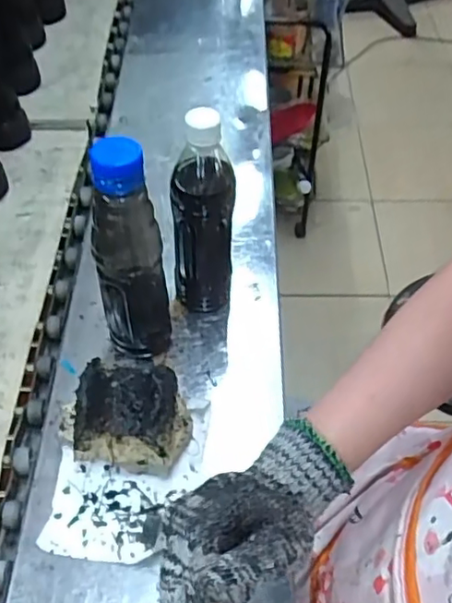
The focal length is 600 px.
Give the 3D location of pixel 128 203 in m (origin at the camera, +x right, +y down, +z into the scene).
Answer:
(-0.076, -0.075, 0.478)

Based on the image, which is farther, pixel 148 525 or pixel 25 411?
pixel 25 411

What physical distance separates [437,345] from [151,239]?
0.247 meters

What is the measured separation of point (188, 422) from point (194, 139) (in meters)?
0.245

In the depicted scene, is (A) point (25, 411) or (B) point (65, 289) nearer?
(A) point (25, 411)

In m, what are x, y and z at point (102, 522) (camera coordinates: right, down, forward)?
(-0.105, 0.188, 0.485)

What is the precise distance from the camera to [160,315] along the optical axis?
22.76 inches

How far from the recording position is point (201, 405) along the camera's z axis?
555 mm

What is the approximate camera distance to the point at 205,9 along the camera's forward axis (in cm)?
113.1

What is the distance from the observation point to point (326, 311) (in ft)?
5.298

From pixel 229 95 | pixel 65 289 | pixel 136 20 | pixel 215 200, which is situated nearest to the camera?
pixel 215 200

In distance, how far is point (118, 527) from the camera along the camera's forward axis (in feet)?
1.584

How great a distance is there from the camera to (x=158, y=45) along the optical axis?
108.2cm

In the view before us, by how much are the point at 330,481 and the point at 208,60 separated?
777 millimetres

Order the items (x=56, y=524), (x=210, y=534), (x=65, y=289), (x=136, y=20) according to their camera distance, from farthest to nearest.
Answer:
1. (x=136, y=20)
2. (x=65, y=289)
3. (x=56, y=524)
4. (x=210, y=534)

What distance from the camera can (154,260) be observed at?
0.526m

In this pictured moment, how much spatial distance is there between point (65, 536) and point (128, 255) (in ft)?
0.796

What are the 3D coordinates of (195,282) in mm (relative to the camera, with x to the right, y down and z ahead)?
(-32, -18, 607)

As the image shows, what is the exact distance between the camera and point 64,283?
70.5 centimetres

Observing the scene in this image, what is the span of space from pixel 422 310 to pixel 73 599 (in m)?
0.343

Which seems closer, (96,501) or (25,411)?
(96,501)

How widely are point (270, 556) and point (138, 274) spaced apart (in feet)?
0.930

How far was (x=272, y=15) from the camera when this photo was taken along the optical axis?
134.3cm
